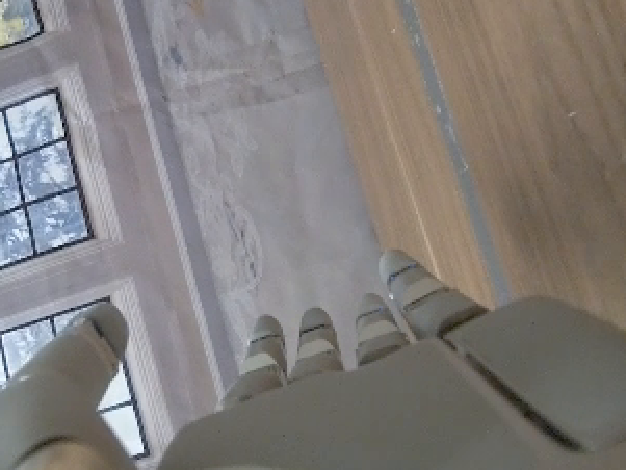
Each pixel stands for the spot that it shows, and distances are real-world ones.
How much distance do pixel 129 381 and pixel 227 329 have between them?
122 mm

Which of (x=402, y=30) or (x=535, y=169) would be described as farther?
(x=402, y=30)

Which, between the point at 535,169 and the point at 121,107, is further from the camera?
the point at 121,107

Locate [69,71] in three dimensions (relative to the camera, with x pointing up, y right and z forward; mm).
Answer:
(175, -285, 514)

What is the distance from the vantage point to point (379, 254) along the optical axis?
527mm

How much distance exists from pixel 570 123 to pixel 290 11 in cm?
44.1

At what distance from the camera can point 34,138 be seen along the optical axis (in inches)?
19.84

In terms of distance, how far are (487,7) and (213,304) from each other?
38.2cm

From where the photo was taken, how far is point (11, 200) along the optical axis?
49.7 cm

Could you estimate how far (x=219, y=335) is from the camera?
497 mm

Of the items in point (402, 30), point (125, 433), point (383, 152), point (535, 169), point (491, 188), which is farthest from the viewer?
point (125, 433)

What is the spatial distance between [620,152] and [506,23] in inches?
2.51

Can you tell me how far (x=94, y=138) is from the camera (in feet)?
1.67

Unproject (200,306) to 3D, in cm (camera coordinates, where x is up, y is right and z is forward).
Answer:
(-7.4, -12.6, 49.8)

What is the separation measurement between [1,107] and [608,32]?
58.4 centimetres

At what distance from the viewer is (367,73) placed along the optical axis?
1.258 ft

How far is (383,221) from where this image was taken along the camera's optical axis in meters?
0.47

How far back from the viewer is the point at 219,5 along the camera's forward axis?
1.773 feet

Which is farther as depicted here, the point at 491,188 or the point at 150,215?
the point at 150,215

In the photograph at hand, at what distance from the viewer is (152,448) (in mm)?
479

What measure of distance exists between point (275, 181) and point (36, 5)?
0.35 meters

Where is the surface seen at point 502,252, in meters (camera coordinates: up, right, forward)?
(-0.009, 0.092, 0.248)

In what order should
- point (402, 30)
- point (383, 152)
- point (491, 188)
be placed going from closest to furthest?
point (491, 188), point (402, 30), point (383, 152)
